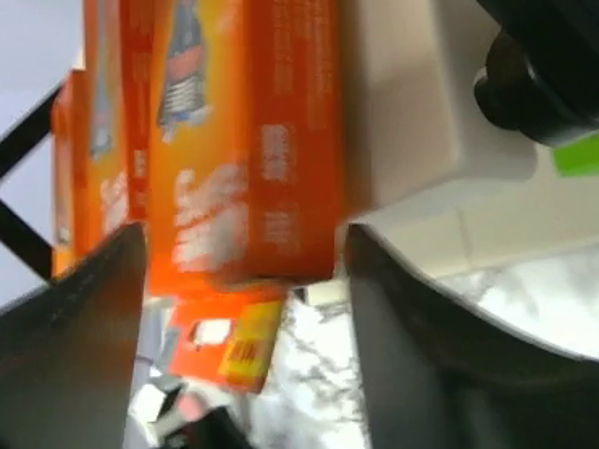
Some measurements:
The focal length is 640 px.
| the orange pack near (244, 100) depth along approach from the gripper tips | 1.0 in. |
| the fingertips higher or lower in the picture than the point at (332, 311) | Higher. |
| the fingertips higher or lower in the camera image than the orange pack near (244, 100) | Lower. |
